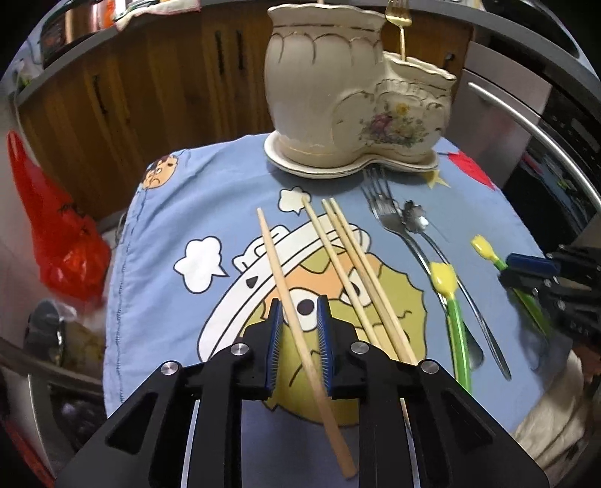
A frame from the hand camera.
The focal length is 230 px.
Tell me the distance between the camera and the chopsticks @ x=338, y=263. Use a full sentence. From the look of it, the chopsticks @ x=338, y=263 are 15.3 centimetres from the camera.
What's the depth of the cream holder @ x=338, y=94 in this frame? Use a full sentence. The range from the camera to the cream holder @ x=338, y=94 is 12.4 centimetres.
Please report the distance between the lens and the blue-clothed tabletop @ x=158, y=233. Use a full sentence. Looking through the camera, the blue-clothed tabletop @ x=158, y=233 is about 16.0 centimetres away.
